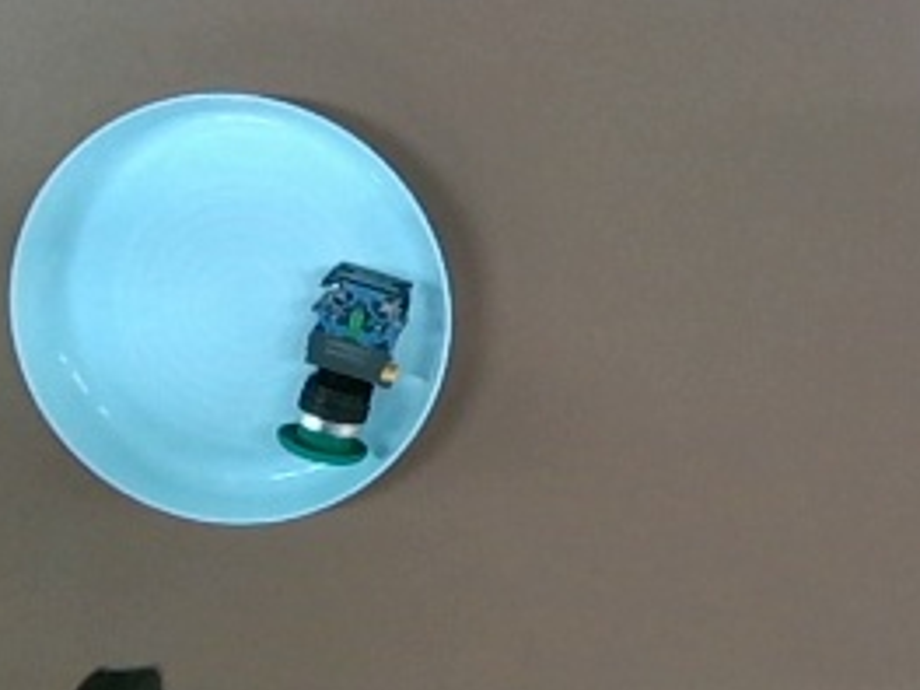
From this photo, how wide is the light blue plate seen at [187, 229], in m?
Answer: About 0.183 m.
